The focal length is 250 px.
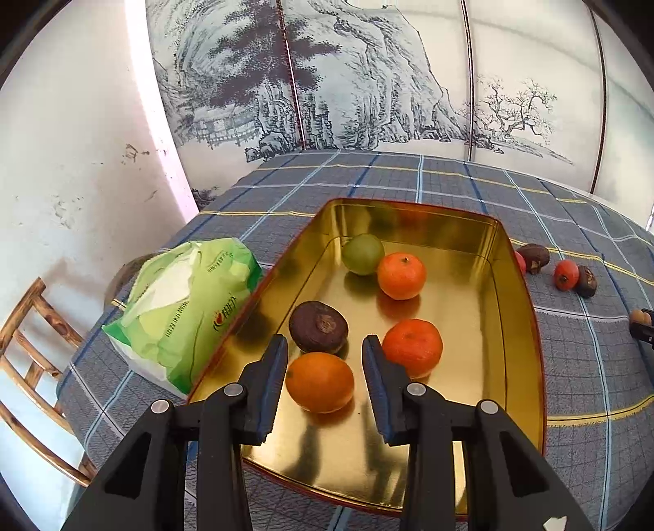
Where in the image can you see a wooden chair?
(24, 347)

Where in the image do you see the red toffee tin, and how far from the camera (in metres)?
(518, 310), 0.134 metres

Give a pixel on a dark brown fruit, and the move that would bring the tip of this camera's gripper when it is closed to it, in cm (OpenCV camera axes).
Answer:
(318, 326), offset (-0.4, -0.4, 2.8)

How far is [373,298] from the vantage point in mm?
207

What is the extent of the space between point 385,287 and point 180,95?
896 millimetres

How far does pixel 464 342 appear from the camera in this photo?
163 millimetres

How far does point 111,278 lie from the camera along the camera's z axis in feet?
2.046

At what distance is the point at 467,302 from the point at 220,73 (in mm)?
836

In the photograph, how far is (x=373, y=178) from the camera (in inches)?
16.27

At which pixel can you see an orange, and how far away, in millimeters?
(320, 382), 121 millimeters

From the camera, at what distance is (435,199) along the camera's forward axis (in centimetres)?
33.7

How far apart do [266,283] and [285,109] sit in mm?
653

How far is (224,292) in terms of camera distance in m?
0.171

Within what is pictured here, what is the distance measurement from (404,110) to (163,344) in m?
0.714

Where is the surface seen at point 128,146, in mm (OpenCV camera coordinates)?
(-686, -462, 585)

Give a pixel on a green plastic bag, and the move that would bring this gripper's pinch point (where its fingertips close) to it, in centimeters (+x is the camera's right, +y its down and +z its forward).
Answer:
[183,302], offset (-9.3, -1.9, 1.7)

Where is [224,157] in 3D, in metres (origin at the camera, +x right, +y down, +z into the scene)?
(-0.341, -0.407, 0.731)

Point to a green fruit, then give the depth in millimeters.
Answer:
(362,253), 209 millimeters

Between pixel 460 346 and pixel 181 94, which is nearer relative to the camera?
pixel 460 346

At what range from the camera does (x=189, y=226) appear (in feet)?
1.205

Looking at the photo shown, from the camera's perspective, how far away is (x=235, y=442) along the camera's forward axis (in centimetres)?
5.6

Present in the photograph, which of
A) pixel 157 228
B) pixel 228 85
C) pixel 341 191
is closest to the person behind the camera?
pixel 341 191

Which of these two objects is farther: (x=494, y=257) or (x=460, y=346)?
(x=494, y=257)
